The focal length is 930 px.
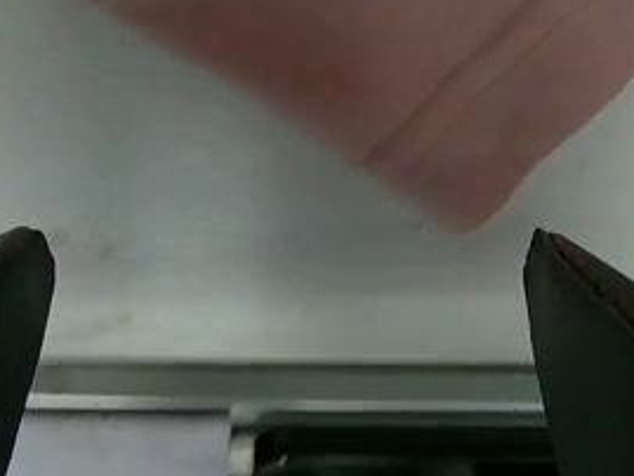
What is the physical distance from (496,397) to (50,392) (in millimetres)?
110

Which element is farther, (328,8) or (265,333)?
(265,333)

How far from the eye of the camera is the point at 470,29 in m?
0.150

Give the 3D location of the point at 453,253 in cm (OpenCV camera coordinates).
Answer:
(2.9, 0.3, 19.5)

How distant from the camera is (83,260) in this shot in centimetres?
18.9

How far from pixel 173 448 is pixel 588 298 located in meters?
0.156

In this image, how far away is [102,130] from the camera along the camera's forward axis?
0.163m

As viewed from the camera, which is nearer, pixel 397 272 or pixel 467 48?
pixel 467 48

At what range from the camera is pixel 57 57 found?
0.150 meters

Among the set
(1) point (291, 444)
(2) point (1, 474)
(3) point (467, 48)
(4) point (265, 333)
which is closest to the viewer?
(2) point (1, 474)

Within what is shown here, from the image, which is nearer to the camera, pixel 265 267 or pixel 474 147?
pixel 474 147

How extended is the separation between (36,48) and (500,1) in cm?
7.6

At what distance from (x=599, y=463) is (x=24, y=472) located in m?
0.180

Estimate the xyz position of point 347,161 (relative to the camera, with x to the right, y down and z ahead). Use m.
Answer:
(0.006, -0.015, 0.172)

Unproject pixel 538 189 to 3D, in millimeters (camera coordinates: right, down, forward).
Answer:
(44, -10, 182)

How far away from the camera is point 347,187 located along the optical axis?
0.178 meters

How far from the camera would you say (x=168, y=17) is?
145mm

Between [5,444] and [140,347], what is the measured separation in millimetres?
82

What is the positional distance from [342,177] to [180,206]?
32 mm

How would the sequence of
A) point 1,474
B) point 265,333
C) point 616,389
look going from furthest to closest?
point 265,333 > point 1,474 > point 616,389

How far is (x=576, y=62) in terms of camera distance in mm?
157

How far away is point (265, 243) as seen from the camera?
0.621 ft

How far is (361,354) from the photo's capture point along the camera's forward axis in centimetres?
22.2
